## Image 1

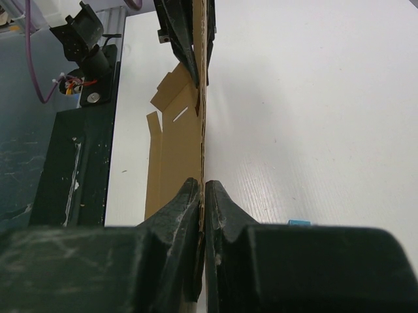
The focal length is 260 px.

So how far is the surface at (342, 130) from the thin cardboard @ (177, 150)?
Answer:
Best guess: 11.3 inches.
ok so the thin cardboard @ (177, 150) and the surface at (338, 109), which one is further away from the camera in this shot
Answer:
Looks like the surface at (338, 109).
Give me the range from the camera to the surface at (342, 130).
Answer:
Estimated at 17.3 inches.
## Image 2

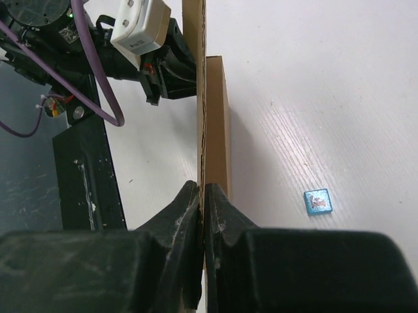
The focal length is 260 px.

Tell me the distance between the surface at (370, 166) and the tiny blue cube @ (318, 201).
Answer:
Estimated: 3.2 inches.
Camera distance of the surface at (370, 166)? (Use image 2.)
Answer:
Looks like 12.8 inches.
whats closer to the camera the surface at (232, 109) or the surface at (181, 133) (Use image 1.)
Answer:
The nearer one is the surface at (181, 133).
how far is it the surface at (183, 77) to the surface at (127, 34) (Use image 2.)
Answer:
Just about 3.8 inches.
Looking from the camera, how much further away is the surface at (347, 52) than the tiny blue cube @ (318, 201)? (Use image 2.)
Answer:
That's about 2.1 inches.
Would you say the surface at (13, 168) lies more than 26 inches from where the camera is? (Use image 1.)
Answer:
No.
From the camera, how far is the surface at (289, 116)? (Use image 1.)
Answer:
Looks like 18.5 inches.
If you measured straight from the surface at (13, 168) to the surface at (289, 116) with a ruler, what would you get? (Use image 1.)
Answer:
Somewhere around 21.3 inches.
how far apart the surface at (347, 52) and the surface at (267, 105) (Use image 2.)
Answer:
My estimate is 5.4 inches.
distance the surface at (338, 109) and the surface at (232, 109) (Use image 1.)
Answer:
My estimate is 7.6 inches.
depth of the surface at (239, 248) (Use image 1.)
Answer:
The depth is 1.3 inches.
